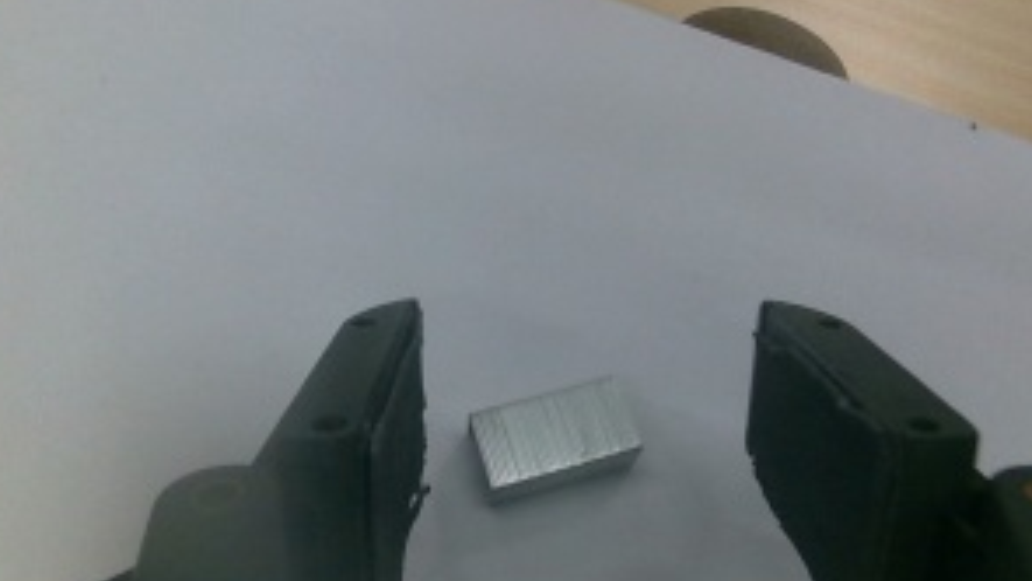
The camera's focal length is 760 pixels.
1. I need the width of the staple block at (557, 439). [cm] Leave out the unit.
1.4
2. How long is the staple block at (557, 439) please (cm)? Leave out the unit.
2.4
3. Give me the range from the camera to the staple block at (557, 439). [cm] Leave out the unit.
11.3
